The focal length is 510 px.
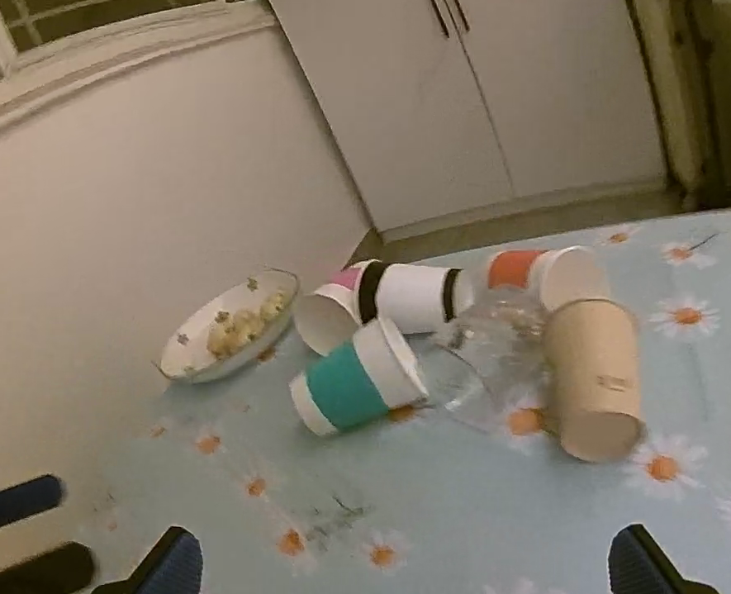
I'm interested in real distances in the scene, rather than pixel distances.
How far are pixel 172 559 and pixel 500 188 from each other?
1639 millimetres

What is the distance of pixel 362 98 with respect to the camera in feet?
5.125

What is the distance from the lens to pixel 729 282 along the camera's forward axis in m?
0.352

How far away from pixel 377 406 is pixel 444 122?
1342 mm

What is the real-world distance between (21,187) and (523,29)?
4.272 feet

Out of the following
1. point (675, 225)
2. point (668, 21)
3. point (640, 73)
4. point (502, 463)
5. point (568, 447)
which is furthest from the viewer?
point (640, 73)

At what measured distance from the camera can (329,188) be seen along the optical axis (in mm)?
1662

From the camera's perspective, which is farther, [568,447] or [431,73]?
[431,73]

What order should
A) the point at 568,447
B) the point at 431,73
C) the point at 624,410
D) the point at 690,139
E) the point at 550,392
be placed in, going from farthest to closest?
the point at 431,73, the point at 690,139, the point at 550,392, the point at 568,447, the point at 624,410

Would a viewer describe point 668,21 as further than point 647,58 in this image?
No

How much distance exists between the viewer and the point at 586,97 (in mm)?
1333

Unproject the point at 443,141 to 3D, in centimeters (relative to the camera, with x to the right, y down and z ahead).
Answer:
(24.1, -50.6, 156.9)

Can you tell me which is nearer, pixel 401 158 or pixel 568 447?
pixel 568 447

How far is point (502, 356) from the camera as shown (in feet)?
1.186

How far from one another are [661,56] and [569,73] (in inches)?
11.40

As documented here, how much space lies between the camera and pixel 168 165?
104.6cm

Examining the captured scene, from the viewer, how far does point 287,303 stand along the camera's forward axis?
0.580 m

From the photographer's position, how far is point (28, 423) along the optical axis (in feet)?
2.156

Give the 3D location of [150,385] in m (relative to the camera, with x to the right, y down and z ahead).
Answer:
(-0.414, 0.155, 0.902)

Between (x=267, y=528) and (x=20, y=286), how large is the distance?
2.094ft

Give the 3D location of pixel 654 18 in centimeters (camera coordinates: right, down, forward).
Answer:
(71.8, -77.6, 102.8)

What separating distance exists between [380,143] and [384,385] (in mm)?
1397

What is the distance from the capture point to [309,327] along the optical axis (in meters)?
0.498
